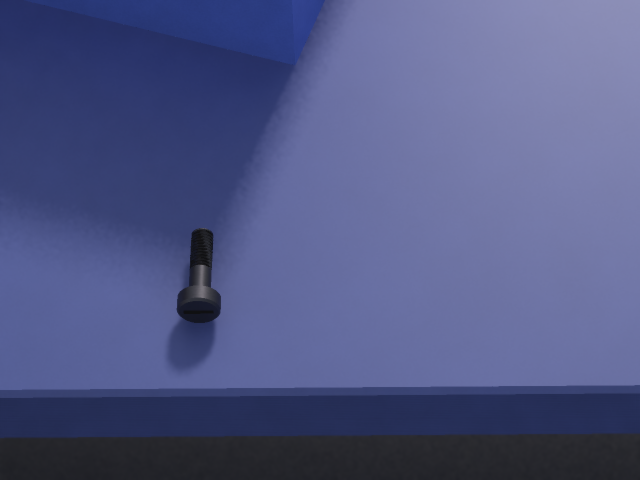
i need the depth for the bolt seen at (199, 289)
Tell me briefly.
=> Approximately 731 millimeters.
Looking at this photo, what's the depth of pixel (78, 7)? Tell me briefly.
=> I'd estimate 827 millimeters.
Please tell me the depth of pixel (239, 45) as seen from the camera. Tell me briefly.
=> Around 812 millimeters.
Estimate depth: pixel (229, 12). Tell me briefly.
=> 799 millimeters.
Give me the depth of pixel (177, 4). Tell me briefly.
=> About 805 millimeters.
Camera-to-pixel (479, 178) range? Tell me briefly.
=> It's about 776 millimeters away.
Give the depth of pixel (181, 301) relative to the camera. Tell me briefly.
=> 731 millimeters.
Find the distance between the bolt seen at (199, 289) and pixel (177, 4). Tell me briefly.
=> Close to 130 millimeters.
